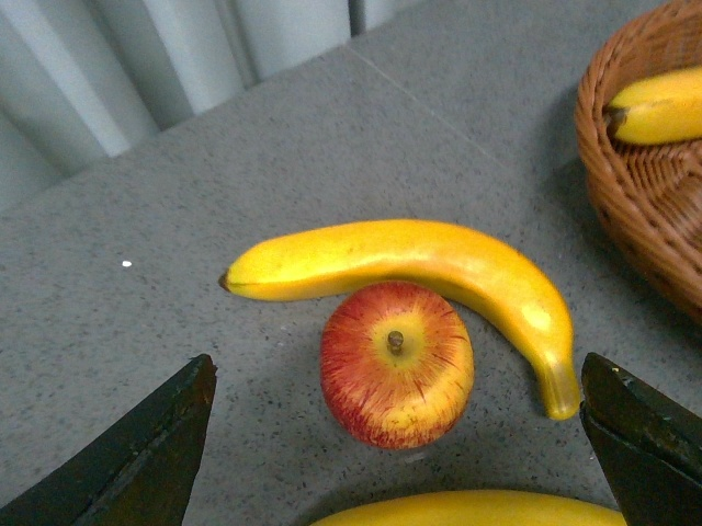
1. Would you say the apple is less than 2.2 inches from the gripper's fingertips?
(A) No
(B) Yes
A
